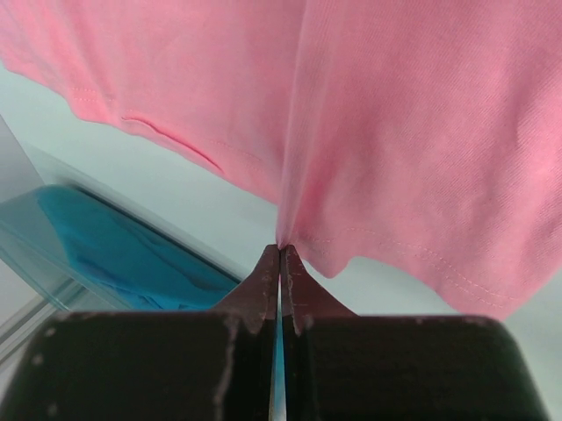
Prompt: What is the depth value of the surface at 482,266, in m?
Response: Maybe 0.132 m.

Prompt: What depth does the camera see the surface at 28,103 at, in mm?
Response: The depth is 275 mm.

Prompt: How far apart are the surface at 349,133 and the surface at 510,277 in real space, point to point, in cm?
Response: 8.4 cm

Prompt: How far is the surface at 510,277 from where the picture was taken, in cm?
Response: The surface at 510,277 sits about 13.0 cm away.

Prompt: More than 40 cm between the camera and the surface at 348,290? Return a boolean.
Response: False

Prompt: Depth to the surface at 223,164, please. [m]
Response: I'd say 0.192 m.

